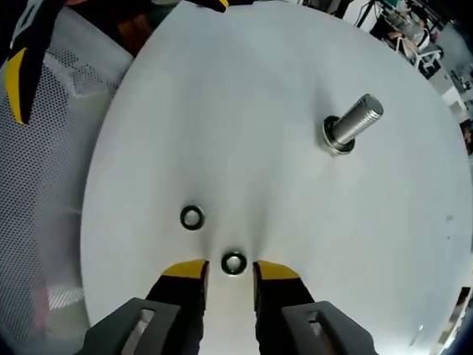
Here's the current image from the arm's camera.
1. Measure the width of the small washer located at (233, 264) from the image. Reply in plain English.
The span of the small washer located at (233, 264) from edge to edge is 1.8 centimetres.
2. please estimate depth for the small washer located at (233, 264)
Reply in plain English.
The camera is separated from the small washer located at (233, 264) by 12.1 centimetres.
